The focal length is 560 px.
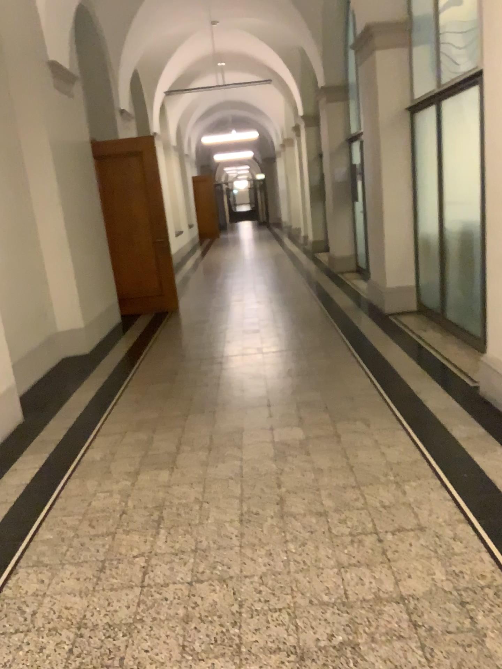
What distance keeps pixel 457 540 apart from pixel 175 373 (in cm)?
305

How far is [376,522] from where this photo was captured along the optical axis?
8.30 ft

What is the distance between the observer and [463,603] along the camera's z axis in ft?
6.62

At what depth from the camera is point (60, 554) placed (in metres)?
2.55

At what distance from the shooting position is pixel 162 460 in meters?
3.37

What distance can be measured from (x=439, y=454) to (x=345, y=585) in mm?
1169

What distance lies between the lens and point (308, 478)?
298 cm

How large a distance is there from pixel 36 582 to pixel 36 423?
1.97 m

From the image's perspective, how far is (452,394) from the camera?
152 inches

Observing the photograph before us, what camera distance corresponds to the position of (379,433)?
344 centimetres

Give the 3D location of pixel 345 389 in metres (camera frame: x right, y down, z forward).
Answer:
(0.70, 0.43, 4.24)

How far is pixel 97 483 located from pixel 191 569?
104cm

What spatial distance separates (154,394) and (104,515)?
5.63ft

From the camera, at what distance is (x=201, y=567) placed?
2.36 m

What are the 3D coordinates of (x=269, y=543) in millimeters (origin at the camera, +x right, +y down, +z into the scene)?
(76, 927, 2467)

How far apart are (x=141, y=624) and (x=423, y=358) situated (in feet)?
10.9

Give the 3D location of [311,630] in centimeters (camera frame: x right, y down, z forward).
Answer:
(21, 104, 196)

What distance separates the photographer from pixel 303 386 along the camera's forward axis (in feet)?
14.3
